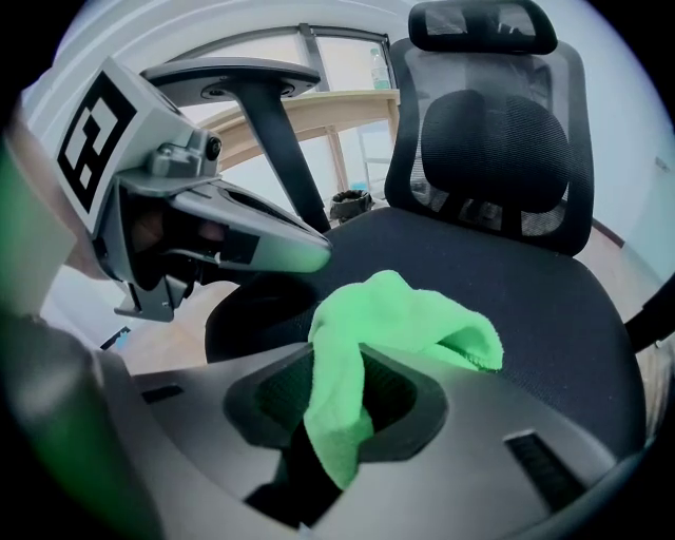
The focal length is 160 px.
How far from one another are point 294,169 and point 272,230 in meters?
0.181

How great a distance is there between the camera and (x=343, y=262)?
0.195 metres

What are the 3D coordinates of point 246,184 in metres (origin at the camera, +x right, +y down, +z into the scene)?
(-0.766, -0.687, 1.157)

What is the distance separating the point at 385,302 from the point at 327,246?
62 millimetres

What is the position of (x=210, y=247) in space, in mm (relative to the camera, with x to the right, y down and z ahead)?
(-71, -10, 76)

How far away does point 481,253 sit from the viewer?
0.598 ft

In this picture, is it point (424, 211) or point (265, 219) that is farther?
point (424, 211)

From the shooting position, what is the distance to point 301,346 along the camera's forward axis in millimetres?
98

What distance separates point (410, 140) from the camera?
27.8cm

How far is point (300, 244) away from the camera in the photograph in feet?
0.318

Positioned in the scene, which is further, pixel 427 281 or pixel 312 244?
pixel 427 281

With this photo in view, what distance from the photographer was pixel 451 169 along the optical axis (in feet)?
0.851

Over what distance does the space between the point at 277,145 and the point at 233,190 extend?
0.139 m

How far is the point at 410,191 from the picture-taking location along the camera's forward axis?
34.0cm

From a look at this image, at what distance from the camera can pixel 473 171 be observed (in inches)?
9.18

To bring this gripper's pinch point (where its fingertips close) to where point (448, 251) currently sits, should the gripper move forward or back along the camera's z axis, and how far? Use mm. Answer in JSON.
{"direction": "forward", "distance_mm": 87}

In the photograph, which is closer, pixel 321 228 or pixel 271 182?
pixel 321 228

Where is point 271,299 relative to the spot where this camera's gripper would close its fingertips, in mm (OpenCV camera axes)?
(-62, -17, 52)

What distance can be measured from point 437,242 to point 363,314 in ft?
0.600

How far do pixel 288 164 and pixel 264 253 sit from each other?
0.186 m

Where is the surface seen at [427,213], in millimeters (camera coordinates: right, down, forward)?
(223, -127, 351)

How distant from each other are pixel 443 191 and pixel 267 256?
38.5cm

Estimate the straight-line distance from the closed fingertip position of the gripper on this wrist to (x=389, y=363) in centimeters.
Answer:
4.7

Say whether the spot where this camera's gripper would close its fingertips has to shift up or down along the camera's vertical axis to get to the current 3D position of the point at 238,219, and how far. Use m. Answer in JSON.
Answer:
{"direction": "up", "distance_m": 0.076}

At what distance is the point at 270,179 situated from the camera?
123.5cm

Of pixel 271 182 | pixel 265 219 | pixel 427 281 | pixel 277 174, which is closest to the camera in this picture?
pixel 265 219

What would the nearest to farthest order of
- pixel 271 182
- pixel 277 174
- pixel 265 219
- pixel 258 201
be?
pixel 265 219 → pixel 258 201 → pixel 277 174 → pixel 271 182
